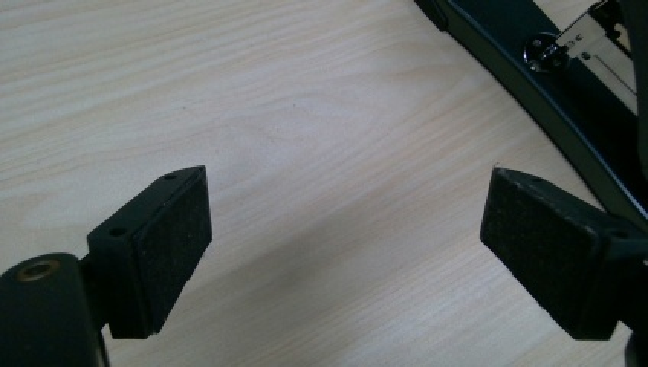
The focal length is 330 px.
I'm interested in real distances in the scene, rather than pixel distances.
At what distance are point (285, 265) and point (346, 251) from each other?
27 millimetres

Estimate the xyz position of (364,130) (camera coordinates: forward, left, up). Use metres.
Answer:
(0.163, -0.021, 0.026)

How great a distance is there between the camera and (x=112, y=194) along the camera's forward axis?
14.1 centimetres

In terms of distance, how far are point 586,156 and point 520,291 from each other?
0.074 meters

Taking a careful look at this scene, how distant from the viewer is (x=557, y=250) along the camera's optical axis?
0.238ft

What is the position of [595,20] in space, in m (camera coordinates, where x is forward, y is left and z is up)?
(0.145, -0.120, 0.072)

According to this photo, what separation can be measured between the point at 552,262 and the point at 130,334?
0.304 ft

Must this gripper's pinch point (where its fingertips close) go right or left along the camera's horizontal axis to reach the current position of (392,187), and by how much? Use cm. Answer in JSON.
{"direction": "right", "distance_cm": 2.2}

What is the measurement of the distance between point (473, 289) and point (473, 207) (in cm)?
3.8

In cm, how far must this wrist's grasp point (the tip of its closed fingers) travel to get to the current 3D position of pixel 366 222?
4.1

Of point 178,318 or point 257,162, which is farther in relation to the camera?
point 257,162

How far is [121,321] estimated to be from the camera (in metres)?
0.067

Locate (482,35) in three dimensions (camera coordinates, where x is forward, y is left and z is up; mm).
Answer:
(171, -83, 77)

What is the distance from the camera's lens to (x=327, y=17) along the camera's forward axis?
7.06 inches

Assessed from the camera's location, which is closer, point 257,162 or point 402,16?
point 257,162

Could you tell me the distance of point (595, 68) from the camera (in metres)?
0.154

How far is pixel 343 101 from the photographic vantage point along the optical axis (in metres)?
0.166

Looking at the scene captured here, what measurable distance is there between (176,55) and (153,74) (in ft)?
0.048

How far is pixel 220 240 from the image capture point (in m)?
0.141

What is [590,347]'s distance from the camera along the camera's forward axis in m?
0.146

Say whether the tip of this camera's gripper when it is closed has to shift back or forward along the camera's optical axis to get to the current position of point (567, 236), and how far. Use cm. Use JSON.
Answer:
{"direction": "back", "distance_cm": 4.3}

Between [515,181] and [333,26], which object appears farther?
[333,26]

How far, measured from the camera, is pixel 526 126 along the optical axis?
17.6 centimetres

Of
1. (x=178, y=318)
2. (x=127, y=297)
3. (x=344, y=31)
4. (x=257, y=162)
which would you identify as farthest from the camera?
(x=344, y=31)

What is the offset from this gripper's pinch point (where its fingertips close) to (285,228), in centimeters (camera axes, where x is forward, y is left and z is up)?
(3.3, 2.7, -1.3)

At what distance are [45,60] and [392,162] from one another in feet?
0.559

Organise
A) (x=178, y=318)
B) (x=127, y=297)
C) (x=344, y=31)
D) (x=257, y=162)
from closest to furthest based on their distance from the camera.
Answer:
(x=127, y=297)
(x=178, y=318)
(x=257, y=162)
(x=344, y=31)
